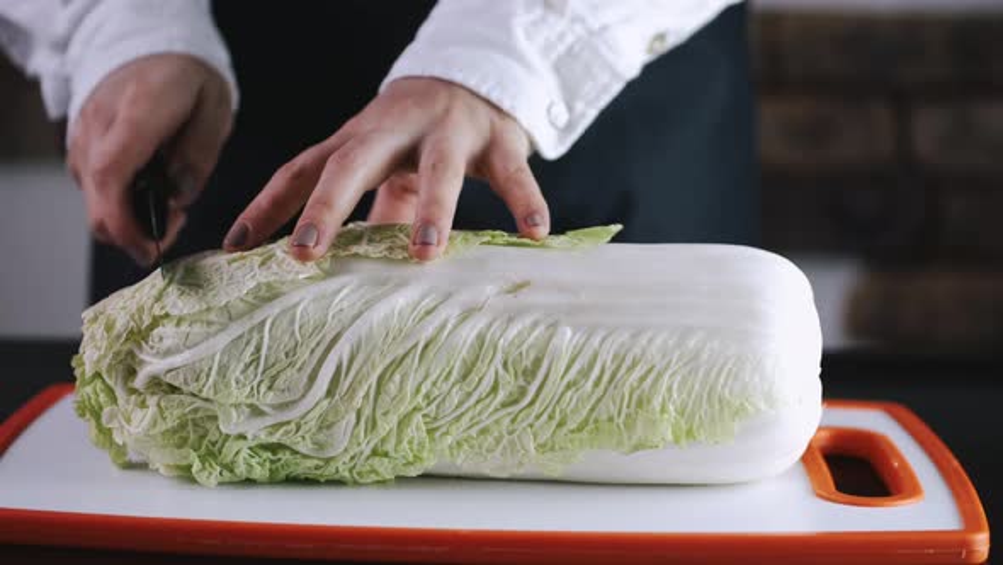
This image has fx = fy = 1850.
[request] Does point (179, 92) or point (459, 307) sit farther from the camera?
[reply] point (179, 92)
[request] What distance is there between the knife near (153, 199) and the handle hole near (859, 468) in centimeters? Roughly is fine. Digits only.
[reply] 34
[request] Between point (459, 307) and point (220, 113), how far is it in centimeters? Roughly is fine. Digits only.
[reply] 22
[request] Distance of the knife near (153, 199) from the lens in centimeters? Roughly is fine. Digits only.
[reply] 85
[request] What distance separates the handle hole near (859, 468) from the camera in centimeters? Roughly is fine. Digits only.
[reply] 79
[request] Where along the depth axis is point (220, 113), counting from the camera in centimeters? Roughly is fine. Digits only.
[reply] 89
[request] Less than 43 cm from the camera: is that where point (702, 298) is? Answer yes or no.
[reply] No
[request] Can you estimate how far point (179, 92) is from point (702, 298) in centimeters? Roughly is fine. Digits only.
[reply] 29
